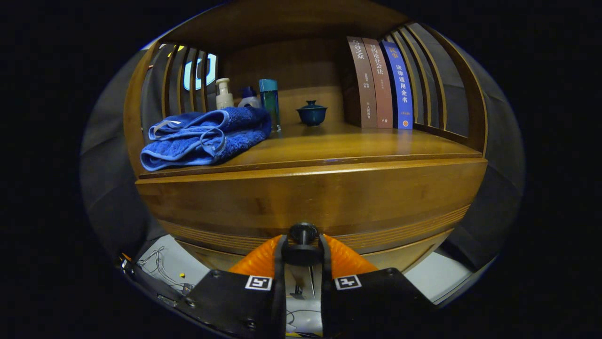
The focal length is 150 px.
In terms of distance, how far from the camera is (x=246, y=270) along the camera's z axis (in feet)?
0.242

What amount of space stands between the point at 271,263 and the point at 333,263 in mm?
42

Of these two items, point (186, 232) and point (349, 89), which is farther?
point (349, 89)

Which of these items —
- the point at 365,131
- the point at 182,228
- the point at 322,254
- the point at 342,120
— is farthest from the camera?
the point at 342,120

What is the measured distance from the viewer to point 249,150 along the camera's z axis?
0.172 m

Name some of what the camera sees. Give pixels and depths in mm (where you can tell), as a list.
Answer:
- blue-spined book (400, 84): 216 mm
- reddish-brown book (381, 82): 224 mm
- brown-spined book (360, 82): 231 mm
- dark round drawer knob (303, 232): 125 mm
- cabinet (310, 197): 117 mm
- towel (207, 136)

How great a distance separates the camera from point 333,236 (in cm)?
13.4

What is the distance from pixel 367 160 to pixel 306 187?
0.054 meters

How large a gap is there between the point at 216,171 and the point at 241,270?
100 mm

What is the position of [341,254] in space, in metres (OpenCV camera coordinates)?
(0.026, 0.066, 0.096)

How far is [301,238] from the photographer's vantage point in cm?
12.0

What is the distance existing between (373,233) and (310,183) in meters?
0.089

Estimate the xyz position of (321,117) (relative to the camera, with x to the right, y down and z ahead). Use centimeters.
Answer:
(3.5, -14.4, 31.3)

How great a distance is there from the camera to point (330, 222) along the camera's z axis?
0.128 metres

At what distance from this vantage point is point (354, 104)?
0.953 ft

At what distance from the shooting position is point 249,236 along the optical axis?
0.460 feet

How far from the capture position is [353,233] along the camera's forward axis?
13.3cm

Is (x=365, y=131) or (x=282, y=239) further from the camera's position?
(x=365, y=131)
